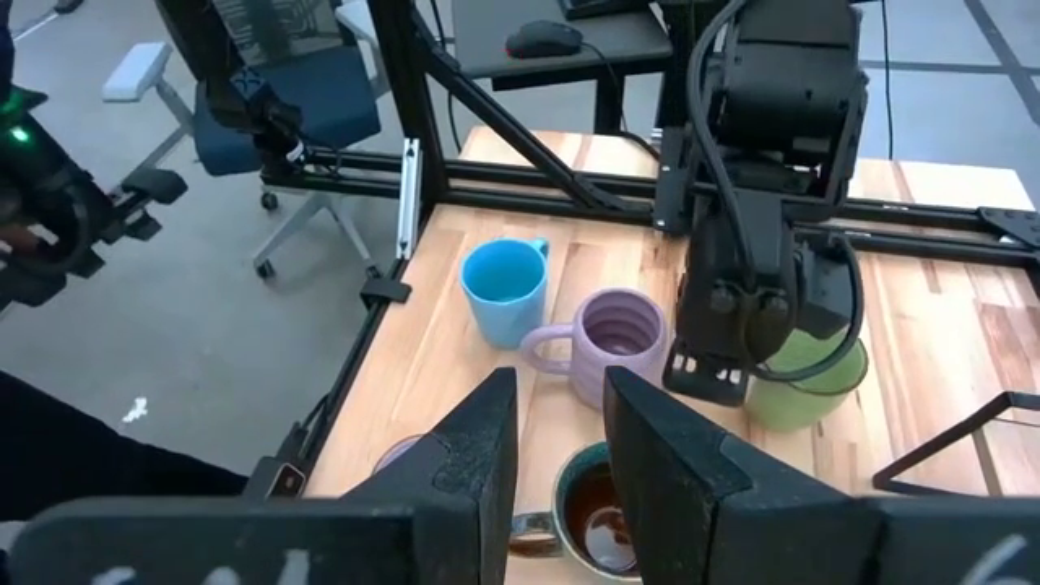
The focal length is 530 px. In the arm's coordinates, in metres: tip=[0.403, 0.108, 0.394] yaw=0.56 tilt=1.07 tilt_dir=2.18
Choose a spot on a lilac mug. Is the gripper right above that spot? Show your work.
Lilac mug: pixel (618, 332)
Going straight down, the gripper lands: below the image
Gap right in the image: about 0.063 m
Gap up in the image: about 0.252 m
Image right, in the arm's axes = (cos(yaw), sin(yaw)) = (cos(0.56), sin(0.56)) = (0.847, 0.531)
Image up, in the arm's axes = (-sin(yaw), cos(yaw)) = (-0.531, 0.847)
Move = gap right * image right + gap up * image up = 0.063 * (0.847, 0.531) + 0.252 * (-0.531, 0.847) = (-0.080, 0.247) m
Goal = tip + move = (0.403, 0.108) + (-0.080, 0.247) = (0.323, 0.355) m
Distance to move = sqrt((-0.080)^2 + 0.247^2) = 0.260 m
Lined up (within 0.02 m)? 0.260 >= 0.02, so no
